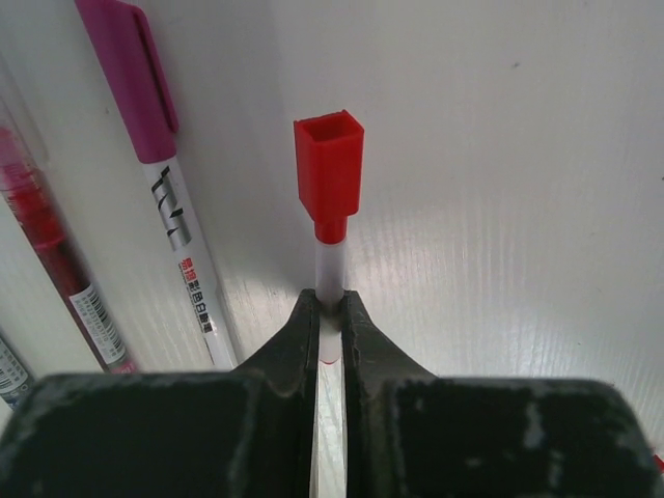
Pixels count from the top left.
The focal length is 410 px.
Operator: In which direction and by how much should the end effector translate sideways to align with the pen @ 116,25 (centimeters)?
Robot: Left by 5.2 centimetres
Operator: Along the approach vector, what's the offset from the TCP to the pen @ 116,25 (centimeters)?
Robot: 2.6 centimetres
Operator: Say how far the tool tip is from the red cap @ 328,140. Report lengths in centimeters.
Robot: 7.1 centimetres
